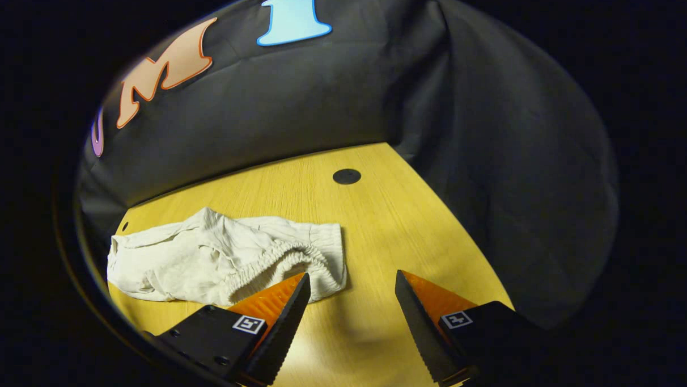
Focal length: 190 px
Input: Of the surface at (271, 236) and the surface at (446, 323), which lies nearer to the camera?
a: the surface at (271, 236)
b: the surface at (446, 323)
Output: b
